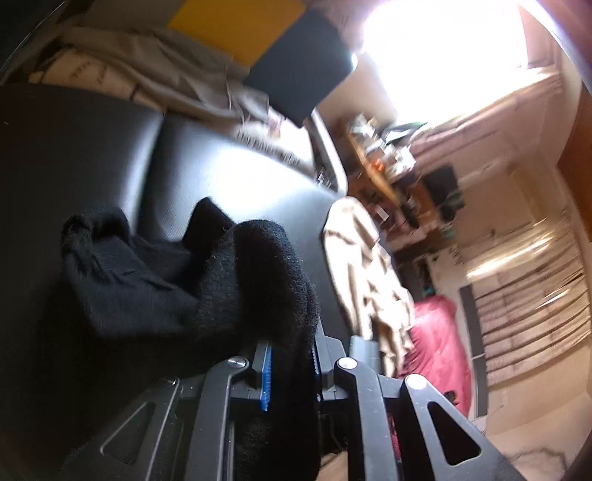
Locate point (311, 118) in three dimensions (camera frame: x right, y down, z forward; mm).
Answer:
(100, -645, 920)

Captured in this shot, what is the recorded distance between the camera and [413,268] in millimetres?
2580

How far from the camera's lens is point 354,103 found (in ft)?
3.724

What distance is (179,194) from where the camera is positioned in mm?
290

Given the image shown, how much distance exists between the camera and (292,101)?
808 millimetres

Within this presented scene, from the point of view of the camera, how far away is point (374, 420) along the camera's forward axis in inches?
1.93

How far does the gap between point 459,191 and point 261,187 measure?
2.699 metres

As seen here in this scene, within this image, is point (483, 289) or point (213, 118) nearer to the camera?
point (213, 118)

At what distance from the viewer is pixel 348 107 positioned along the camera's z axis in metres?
1.158

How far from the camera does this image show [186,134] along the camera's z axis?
33.2cm

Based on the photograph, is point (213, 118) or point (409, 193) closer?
point (213, 118)

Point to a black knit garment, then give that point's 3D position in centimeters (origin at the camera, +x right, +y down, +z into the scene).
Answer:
(207, 281), at (-4.8, 1.4, 12.7)

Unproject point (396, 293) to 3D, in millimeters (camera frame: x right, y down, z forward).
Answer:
(347, 117, 676)

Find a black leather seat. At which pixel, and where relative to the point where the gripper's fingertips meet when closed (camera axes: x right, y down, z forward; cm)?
(237,178), offset (-9.6, -17.9, 26.0)

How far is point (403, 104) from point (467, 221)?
199.5 centimetres

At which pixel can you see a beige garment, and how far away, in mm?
(366, 266), 600 mm

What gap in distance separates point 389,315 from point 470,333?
101.69 inches

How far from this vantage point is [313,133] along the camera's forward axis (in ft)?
2.975

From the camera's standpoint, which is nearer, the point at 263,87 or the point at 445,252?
the point at 263,87

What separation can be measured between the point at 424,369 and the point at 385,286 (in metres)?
0.670
